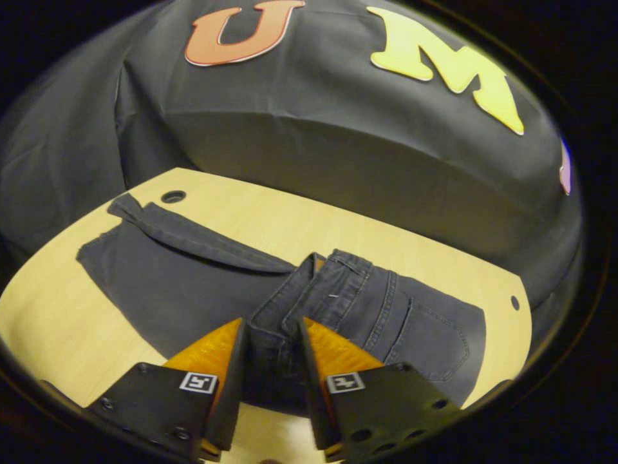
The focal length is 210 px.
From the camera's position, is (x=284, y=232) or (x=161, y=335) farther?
(x=284, y=232)

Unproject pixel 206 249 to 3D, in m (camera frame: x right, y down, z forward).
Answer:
(-0.121, 0.024, 0.224)

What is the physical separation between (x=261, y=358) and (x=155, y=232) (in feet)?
0.730

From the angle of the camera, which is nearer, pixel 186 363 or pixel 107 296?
pixel 186 363

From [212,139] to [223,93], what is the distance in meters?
0.126

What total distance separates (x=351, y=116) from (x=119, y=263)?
43.0cm

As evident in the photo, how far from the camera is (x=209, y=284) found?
19.1 centimetres

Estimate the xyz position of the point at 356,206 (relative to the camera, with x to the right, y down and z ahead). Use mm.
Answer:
(101, -60, 419)

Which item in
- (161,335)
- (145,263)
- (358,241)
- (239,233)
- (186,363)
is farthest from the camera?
(358,241)

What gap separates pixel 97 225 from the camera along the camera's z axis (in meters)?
0.225

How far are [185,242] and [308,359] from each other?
0.215 m

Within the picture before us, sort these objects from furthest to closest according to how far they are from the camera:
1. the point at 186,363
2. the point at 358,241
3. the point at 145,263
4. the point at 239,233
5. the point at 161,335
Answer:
the point at 358,241
the point at 239,233
the point at 145,263
the point at 161,335
the point at 186,363

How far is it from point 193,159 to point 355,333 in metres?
0.497

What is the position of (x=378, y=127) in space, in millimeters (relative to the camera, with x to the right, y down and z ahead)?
(129, -202, 300)

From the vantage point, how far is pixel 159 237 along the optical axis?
0.216 metres

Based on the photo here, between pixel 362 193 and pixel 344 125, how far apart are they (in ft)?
0.502

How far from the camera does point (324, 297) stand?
0.624 ft

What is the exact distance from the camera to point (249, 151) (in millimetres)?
393

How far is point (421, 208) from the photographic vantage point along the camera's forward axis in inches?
14.77

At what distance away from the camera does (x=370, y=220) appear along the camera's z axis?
16.48 inches

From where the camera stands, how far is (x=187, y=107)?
1.015 ft

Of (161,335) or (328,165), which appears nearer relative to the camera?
(161,335)

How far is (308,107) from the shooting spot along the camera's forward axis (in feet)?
1.002
